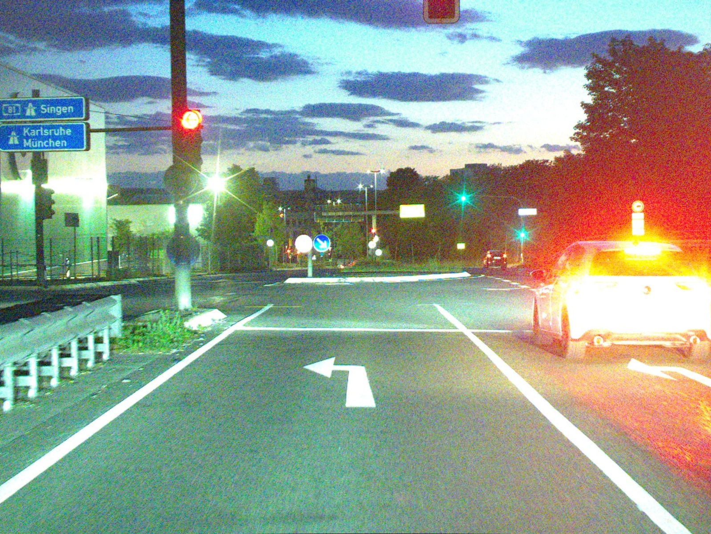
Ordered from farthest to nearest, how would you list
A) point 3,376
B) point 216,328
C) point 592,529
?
1. point 216,328
2. point 3,376
3. point 592,529

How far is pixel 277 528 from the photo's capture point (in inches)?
311

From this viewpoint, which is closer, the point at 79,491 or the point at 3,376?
the point at 79,491

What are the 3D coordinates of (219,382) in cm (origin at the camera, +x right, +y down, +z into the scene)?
(-136, 116, 1530)

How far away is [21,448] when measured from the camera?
35.1ft

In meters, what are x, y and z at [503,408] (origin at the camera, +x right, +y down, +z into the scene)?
(1.31, 1.24, 13.40)

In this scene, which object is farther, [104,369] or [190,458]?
[104,369]

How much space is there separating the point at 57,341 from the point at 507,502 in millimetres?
6157

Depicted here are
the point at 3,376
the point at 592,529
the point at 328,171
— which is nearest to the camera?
the point at 592,529

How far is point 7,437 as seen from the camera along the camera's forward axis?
11331 millimetres

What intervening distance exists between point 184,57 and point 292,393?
13607mm

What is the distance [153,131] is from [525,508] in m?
47.1

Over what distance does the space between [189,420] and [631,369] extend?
6.85 meters

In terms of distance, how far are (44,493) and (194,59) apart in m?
18.8

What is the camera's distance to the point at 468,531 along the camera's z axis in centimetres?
786

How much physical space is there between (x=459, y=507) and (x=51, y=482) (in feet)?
8.43

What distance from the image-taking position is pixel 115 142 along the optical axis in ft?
179

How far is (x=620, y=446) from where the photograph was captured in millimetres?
10892

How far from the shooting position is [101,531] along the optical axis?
307 inches

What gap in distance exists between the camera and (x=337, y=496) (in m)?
8.84

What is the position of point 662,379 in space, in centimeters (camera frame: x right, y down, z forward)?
(321, 117, 1590)

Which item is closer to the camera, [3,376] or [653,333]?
[3,376]

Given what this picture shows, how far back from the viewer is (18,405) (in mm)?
12784
